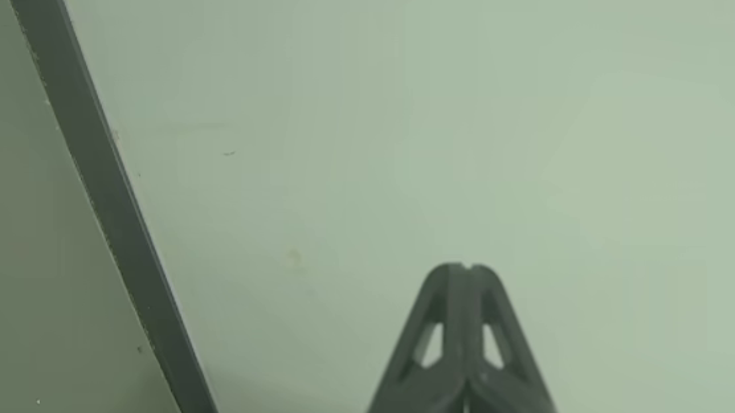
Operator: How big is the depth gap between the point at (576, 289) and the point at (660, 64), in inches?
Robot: 4.4
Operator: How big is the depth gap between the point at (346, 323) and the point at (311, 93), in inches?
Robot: 4.2
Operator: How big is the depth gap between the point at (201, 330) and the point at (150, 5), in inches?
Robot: 6.3
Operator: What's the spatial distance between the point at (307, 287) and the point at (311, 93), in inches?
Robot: 8.8
